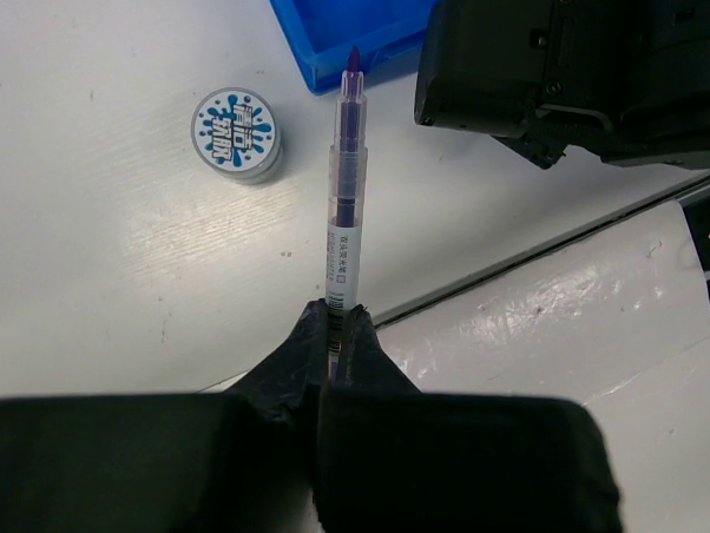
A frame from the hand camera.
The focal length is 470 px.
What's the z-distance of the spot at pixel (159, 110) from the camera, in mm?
398
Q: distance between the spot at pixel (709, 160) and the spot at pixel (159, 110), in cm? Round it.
39
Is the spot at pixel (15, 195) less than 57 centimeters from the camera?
Yes
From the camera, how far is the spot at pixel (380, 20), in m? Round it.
0.41
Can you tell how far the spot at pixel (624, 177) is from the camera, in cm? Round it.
44
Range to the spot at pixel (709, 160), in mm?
165
